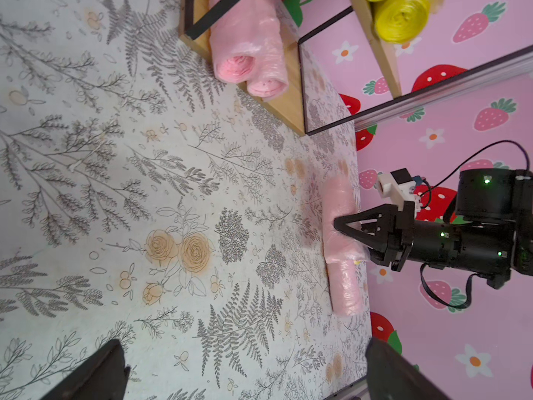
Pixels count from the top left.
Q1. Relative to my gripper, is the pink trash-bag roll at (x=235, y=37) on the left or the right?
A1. left

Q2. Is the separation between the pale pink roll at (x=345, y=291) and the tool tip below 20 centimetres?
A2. No.

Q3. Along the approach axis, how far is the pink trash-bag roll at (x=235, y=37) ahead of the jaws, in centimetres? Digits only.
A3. 26.1

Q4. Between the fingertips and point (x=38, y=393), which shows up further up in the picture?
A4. The fingertips.

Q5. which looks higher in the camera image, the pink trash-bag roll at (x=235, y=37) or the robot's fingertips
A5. The pink trash-bag roll at (x=235, y=37).

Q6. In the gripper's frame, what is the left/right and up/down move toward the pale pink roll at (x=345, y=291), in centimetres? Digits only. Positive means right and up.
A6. 17.6, -25.4

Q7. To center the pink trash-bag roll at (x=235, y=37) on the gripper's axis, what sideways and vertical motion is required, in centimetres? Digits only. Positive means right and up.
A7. -1.6, 11.8

